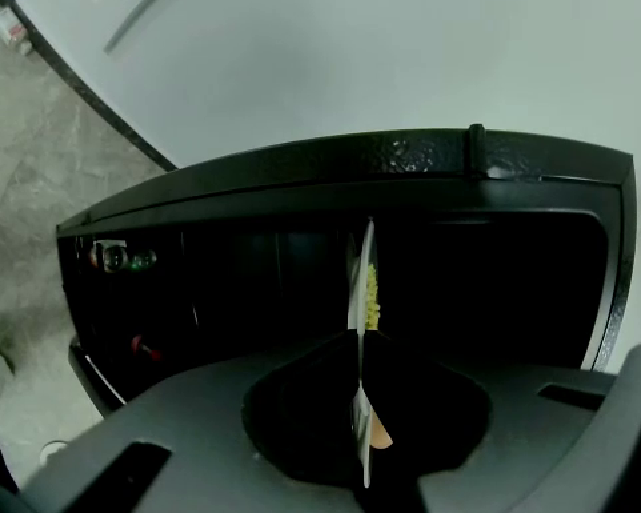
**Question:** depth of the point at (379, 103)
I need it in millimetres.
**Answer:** 404mm

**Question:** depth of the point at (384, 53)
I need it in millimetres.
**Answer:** 284mm

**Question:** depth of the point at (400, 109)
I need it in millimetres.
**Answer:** 406mm

